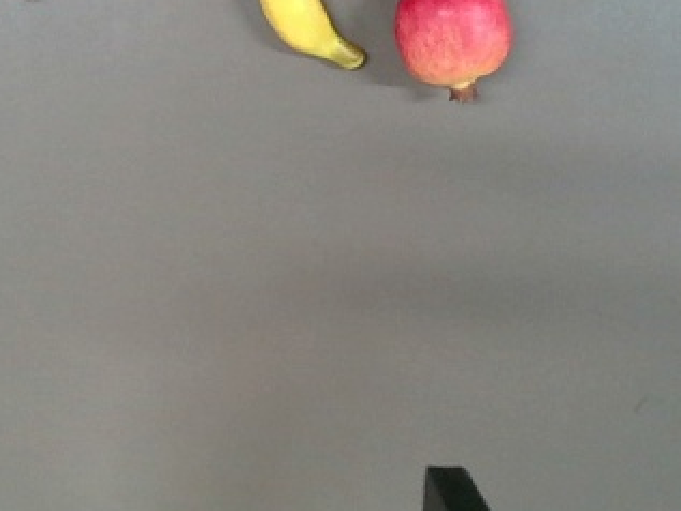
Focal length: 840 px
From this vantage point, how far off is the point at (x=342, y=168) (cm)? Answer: 62.3
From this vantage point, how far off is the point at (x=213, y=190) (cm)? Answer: 61.7
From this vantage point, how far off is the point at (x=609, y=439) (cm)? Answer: 70.7
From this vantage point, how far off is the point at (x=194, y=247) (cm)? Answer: 62.8
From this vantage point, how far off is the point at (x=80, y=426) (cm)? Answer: 65.9
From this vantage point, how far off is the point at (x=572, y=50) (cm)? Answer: 61.6
